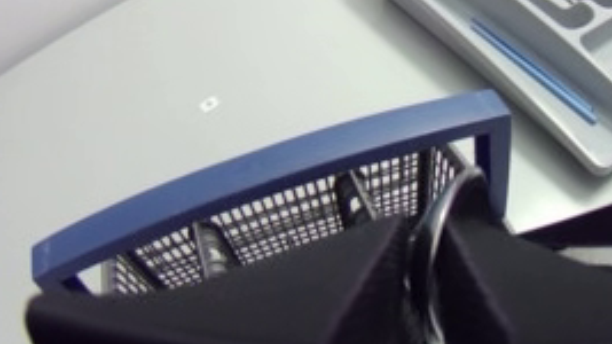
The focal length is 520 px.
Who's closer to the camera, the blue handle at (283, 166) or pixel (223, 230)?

blue handle at (283, 166)

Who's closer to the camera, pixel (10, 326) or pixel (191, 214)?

pixel (191, 214)

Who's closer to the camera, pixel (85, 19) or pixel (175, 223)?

pixel (175, 223)

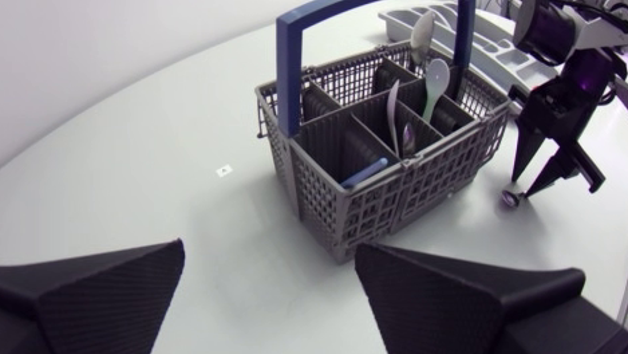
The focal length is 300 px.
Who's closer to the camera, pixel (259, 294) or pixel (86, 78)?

pixel (259, 294)

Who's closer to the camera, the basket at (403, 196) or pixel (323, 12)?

pixel (323, 12)

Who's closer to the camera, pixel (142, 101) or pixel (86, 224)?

pixel (86, 224)

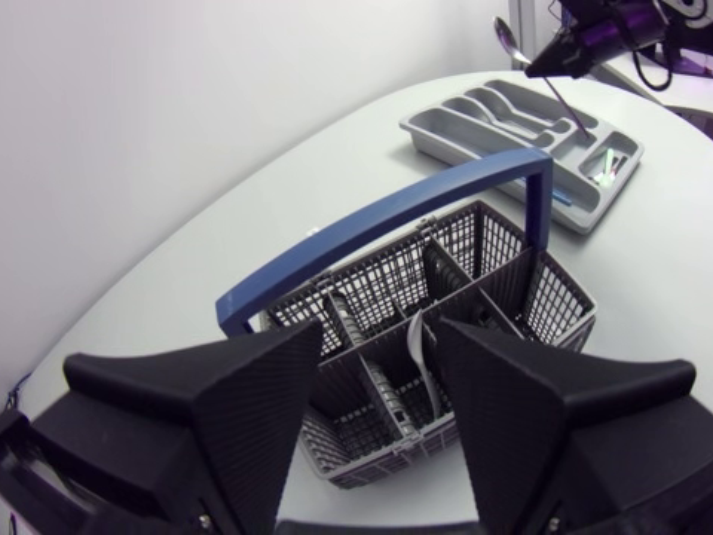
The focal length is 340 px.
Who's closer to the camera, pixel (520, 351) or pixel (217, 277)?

pixel (520, 351)

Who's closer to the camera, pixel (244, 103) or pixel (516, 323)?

pixel (516, 323)

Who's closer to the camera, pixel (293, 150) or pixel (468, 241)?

pixel (468, 241)

